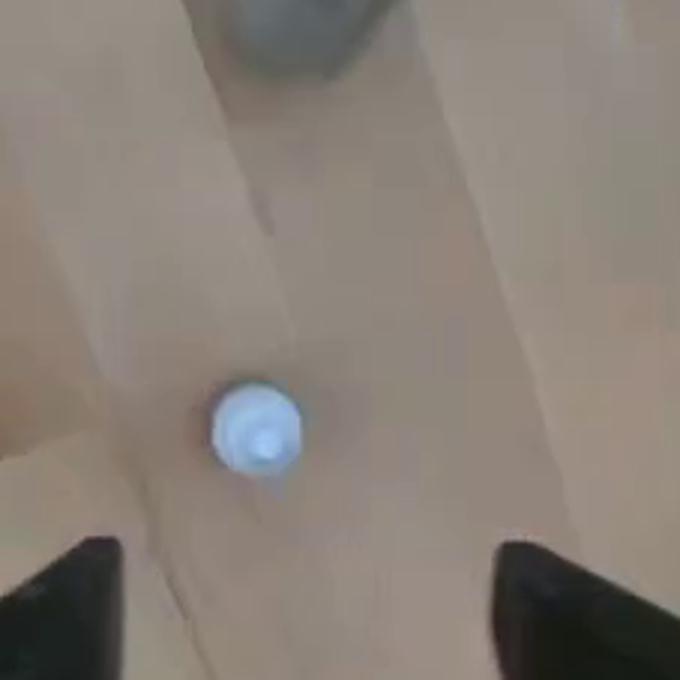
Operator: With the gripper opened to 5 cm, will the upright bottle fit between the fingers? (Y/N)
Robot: Y.
